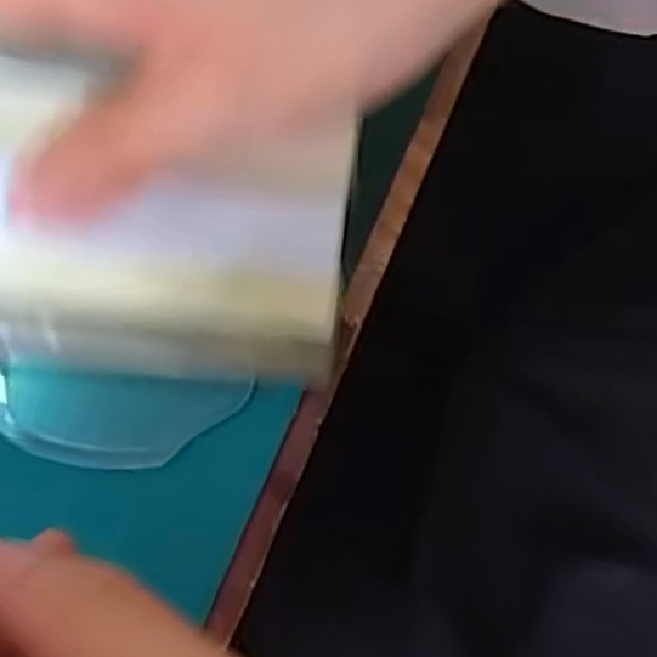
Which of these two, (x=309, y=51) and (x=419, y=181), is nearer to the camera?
(x=309, y=51)

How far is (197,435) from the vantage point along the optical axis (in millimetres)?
230

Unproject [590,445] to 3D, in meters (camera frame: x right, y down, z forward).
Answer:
(0.094, 0.042, 0.333)

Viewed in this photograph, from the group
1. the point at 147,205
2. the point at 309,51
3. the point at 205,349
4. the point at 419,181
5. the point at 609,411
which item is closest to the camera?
the point at 309,51

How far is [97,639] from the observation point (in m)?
0.148

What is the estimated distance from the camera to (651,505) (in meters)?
0.318

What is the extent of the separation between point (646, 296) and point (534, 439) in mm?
66

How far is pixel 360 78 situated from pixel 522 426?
0.198 m

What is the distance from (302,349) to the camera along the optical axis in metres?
0.221

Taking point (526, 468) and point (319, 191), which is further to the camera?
point (526, 468)

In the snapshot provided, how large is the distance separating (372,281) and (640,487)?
13.8 cm

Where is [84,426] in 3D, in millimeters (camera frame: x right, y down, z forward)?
(-61, 25, 225)

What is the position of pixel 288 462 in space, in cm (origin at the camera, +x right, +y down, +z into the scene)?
(-1.0, 3.4, 23.4)

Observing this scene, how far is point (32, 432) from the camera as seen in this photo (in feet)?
0.732

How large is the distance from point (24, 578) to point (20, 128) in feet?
0.313

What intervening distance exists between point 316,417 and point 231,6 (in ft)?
0.359

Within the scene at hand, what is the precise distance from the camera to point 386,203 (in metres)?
0.250

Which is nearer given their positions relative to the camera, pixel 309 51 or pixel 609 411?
pixel 309 51

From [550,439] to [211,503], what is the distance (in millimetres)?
155

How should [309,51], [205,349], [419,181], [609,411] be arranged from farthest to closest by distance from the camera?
[609,411] → [419,181] → [205,349] → [309,51]

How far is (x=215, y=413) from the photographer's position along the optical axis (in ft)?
0.756

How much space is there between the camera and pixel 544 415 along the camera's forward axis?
34.1 centimetres

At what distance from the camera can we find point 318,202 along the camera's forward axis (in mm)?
203
